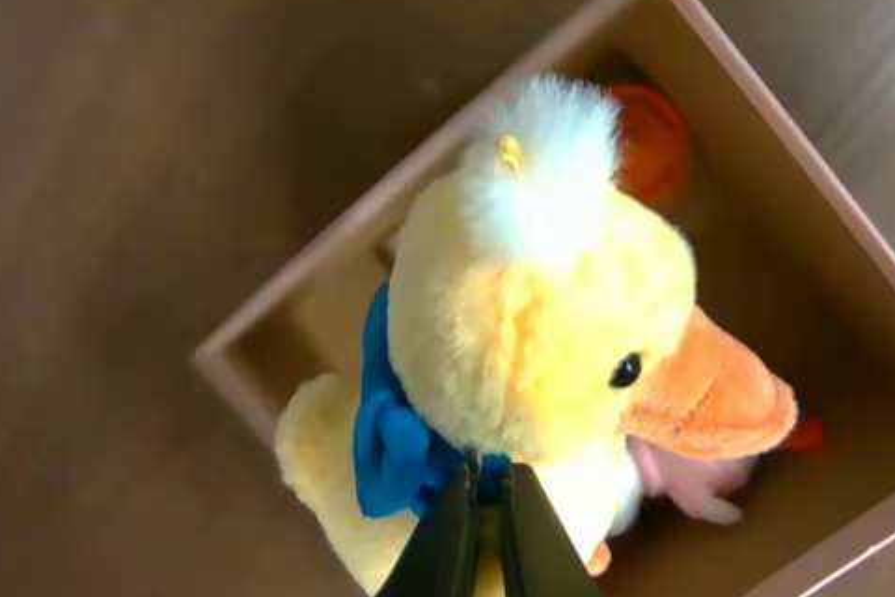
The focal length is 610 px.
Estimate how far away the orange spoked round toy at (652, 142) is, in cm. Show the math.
Physical size ≈ 4.9 cm
Edge pixels: (647, 86), (659, 201)
Apparent size = √((659 − 647)² + (201 − 86)²) = 116 px
Depth = focal length × physical size / apparent size = 610 × 4.9 / 116 = 25.8 cm
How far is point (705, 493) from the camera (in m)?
0.24
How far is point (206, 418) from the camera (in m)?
0.31
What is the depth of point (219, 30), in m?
0.28
